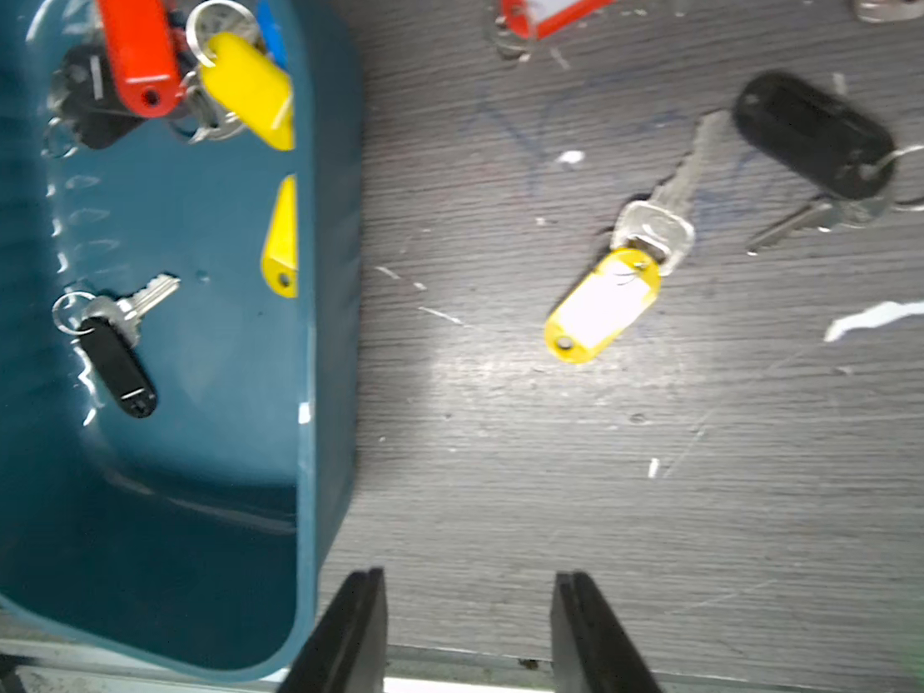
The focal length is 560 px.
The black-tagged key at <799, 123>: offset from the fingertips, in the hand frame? 93 millimetres to the right, 52 millimetres up, 107 millimetres forward.
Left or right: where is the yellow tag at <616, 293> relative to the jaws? Right.
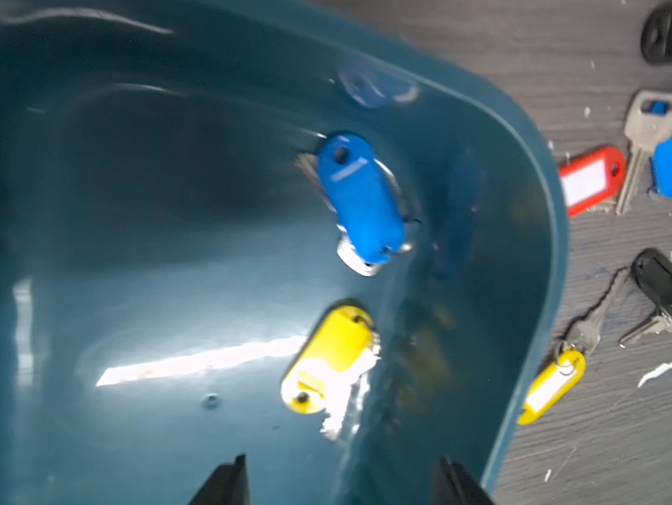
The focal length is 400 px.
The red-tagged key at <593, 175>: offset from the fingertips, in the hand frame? 120 millimetres to the right, 40 millimetres up, 117 millimetres forward.
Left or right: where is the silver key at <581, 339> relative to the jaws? Right.
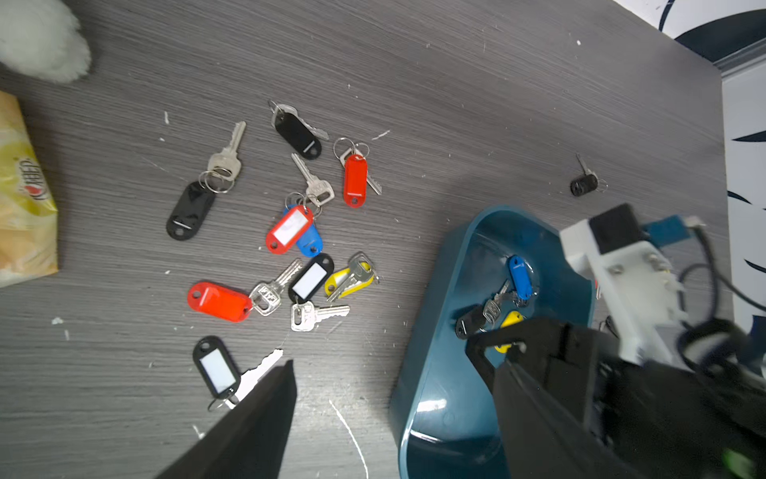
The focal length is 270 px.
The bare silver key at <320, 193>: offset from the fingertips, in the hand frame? 65 millimetres to the left, 3 millimetres up, 181 millimetres forward.
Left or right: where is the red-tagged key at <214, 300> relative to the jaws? Left.
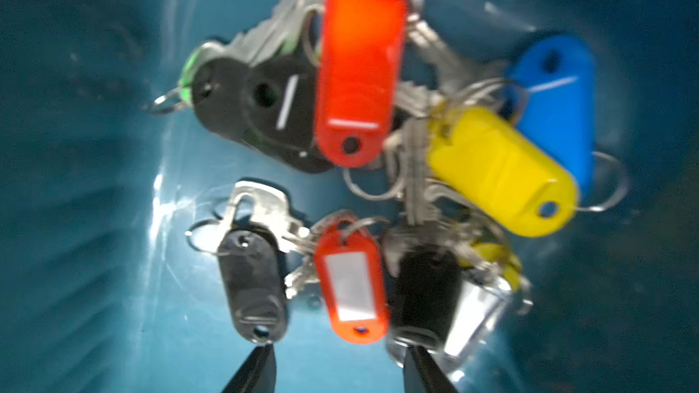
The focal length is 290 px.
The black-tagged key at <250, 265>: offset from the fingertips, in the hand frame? 34 millimetres to the left, 24 millimetres up, 14 millimetres forward.
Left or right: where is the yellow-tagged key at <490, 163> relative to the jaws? Right.
